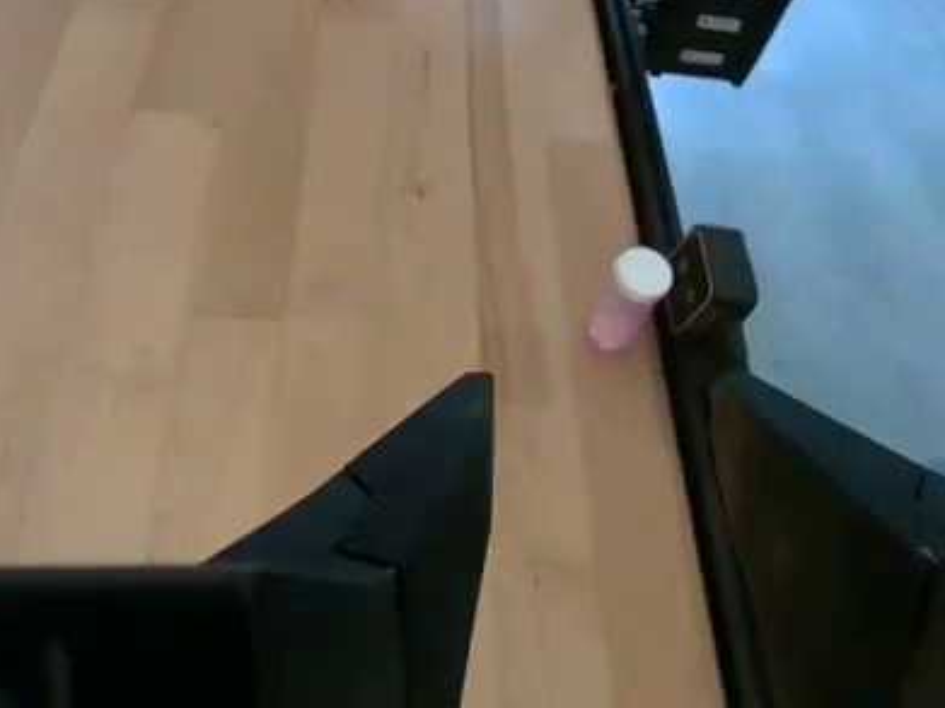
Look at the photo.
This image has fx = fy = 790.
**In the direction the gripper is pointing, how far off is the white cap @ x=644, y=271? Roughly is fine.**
25 cm.

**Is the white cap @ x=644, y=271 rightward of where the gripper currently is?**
Yes.

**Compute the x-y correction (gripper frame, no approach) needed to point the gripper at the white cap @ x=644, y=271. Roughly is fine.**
Right by 4 cm, then down by 6 cm.

